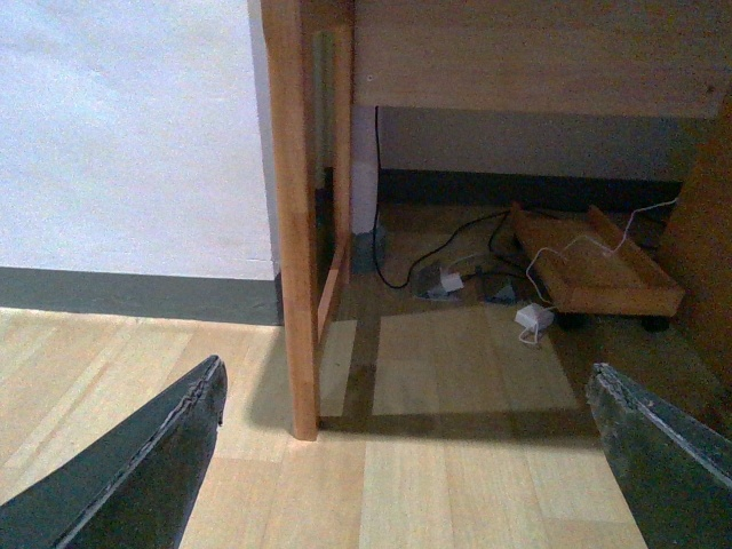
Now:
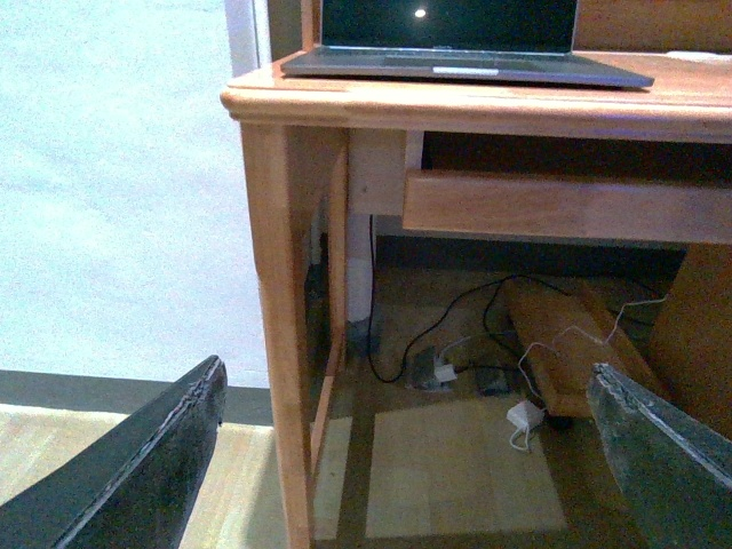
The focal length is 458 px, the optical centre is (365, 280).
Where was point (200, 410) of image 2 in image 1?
on the gripper
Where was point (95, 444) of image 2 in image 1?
on the gripper
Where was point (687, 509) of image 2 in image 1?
on the gripper
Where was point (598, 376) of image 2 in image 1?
on the gripper
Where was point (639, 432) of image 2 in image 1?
on the gripper
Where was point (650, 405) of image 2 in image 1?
on the gripper
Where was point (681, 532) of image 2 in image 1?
on the gripper
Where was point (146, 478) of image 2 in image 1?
on the gripper
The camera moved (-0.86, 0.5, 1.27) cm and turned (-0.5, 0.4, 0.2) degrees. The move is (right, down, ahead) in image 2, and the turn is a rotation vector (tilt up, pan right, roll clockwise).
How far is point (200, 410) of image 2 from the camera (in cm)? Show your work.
Match in image 1: it moves with the camera, so can't triangulate
Depth: about 8.7 cm
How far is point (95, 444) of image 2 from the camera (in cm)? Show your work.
Match in image 1: it moves with the camera, so can't triangulate
Depth: about 7.1 cm
